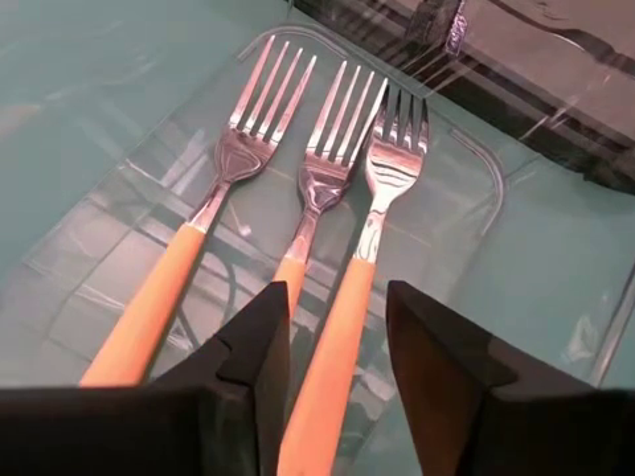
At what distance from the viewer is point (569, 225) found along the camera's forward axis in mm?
195

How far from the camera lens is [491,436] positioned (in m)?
0.061

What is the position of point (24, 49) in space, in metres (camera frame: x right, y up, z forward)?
(-0.132, 0.085, 0.184)

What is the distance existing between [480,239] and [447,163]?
3.7 cm

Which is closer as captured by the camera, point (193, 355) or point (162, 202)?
point (193, 355)

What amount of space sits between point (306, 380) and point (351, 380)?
15 mm

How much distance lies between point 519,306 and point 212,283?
12.4 centimetres

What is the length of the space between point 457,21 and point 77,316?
20.5 centimetres

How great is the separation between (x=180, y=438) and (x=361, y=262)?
0.133 meters

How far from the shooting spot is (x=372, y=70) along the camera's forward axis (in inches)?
8.01

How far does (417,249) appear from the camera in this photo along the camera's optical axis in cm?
17.9

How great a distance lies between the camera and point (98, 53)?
190mm

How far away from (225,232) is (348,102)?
8.3 centimetres

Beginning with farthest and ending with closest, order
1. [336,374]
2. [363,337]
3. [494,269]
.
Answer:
[494,269]
[363,337]
[336,374]

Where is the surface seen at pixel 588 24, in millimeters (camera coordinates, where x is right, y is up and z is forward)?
(128, 102, 210)

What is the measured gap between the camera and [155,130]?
18.3cm

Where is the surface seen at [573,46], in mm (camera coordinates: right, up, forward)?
(118, 88, 203)

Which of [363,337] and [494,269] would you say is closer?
[363,337]

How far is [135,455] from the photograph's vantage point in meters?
0.035

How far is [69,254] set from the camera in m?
0.160

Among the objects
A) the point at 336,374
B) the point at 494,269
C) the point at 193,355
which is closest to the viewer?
the point at 193,355

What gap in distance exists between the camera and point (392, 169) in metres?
0.182

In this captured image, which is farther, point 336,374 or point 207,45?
point 207,45
